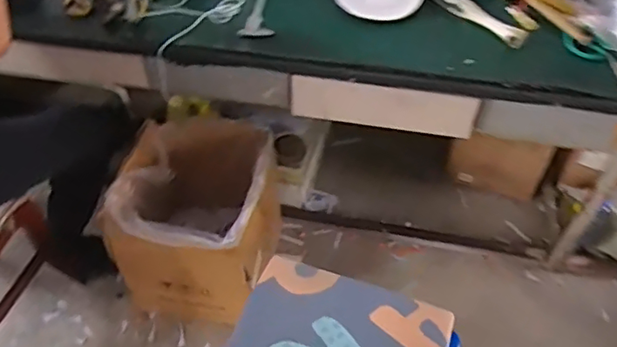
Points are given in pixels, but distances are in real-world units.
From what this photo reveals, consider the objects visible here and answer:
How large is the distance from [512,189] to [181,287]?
1.13m

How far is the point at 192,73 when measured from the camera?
1.30 metres

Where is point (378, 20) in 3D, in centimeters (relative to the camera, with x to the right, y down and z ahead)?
(16.0, -34.9, 128.5)

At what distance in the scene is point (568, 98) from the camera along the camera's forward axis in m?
1.14

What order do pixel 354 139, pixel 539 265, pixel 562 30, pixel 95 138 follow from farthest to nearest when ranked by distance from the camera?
pixel 354 139 > pixel 539 265 > pixel 95 138 > pixel 562 30

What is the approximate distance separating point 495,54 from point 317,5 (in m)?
0.42

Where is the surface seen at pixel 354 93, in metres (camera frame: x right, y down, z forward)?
(0.109, -0.189, 1.334)

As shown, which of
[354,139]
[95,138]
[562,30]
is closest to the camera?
[562,30]

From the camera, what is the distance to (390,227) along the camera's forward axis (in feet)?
5.96

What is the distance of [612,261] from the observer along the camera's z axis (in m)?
1.79

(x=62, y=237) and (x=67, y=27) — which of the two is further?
(x=62, y=237)

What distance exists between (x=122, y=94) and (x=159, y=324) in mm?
650

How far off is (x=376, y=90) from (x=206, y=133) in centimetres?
48.1

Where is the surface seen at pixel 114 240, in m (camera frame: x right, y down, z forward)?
(-0.479, 0.165, 1.388)

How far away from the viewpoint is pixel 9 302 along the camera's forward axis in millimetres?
1397

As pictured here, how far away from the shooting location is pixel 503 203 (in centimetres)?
189.1

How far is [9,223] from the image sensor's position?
51.13 inches

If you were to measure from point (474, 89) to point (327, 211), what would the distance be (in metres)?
0.86

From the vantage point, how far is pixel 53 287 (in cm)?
163.7

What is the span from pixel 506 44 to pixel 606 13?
205 millimetres

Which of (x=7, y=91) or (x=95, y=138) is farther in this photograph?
(x=95, y=138)

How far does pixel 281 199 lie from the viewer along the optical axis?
1.77 metres

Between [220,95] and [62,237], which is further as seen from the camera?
[62,237]
